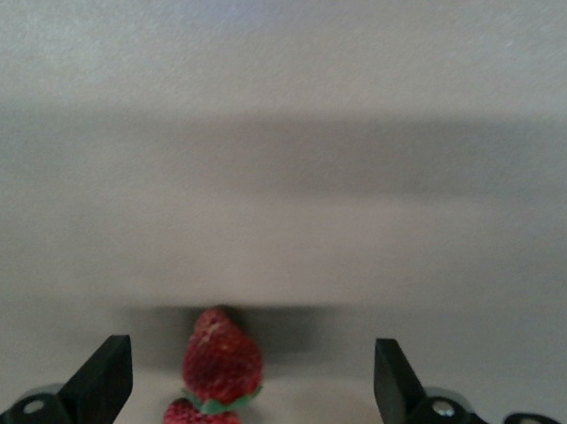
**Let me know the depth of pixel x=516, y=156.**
15.4 cm

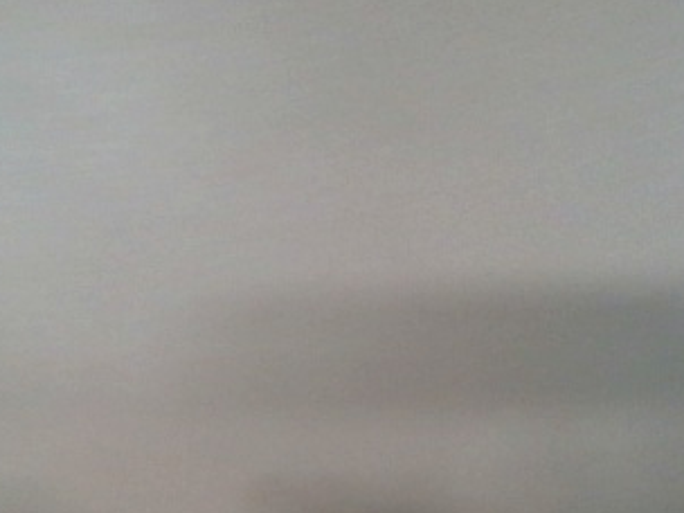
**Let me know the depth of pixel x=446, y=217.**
22.6 cm

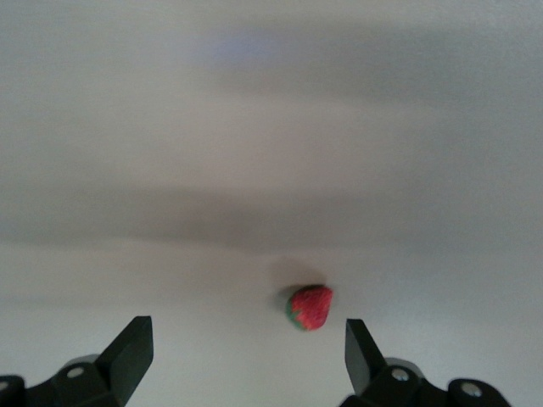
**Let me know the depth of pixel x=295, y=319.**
24.7 cm

